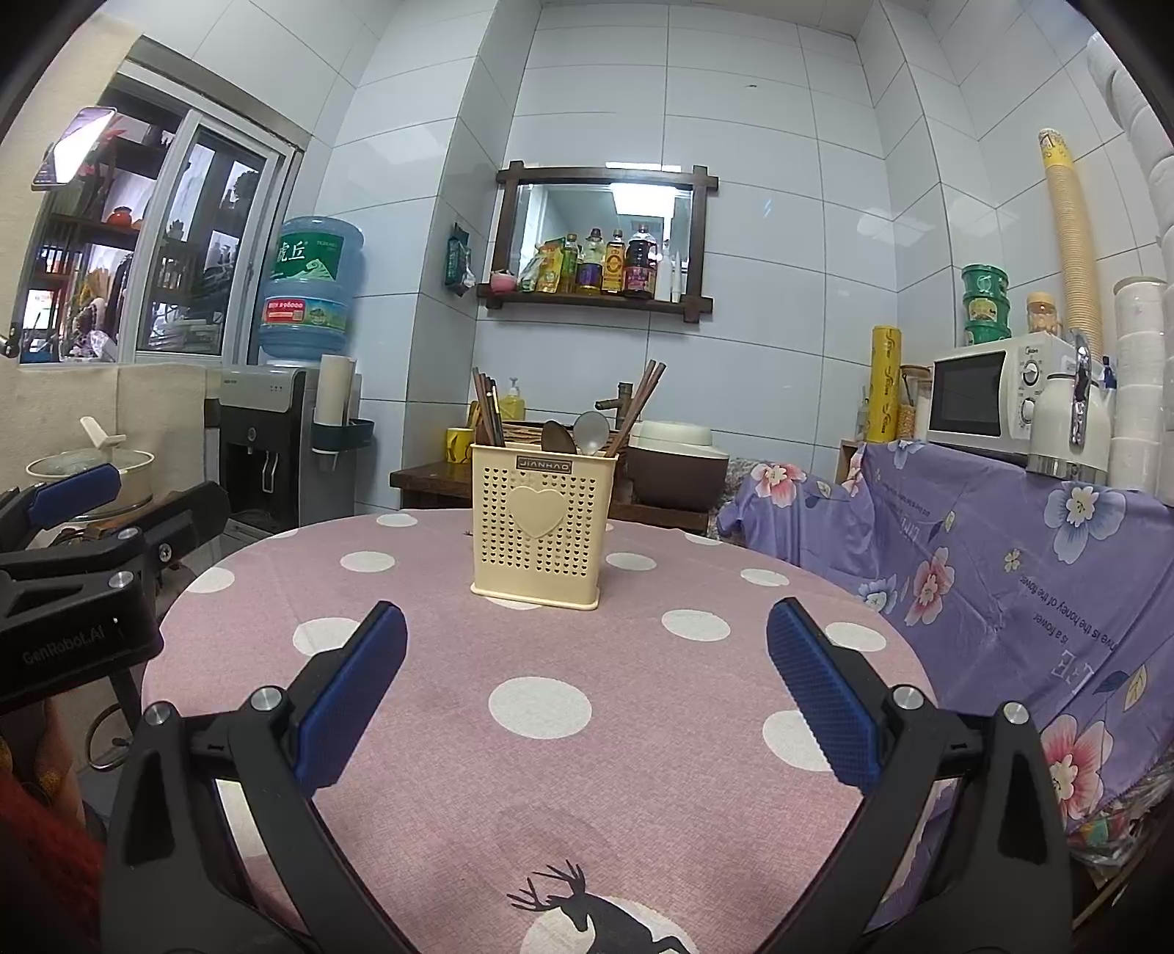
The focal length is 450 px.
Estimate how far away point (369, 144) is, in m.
1.061
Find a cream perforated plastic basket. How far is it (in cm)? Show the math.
Location: (540, 508)
Edges: (473, 517), (604, 533)
Size in pixels = √((604 - 473)² + (533 - 517)²) = 132 px
True size ≈ 13.1 cm
Distance = focal length × true size / size in pixels = 450 × 13.1 / 132 = 44.7 cm
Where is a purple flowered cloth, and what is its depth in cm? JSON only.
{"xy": [955, 521], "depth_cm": 64.8}
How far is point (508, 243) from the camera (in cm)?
142.6
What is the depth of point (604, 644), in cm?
37.5
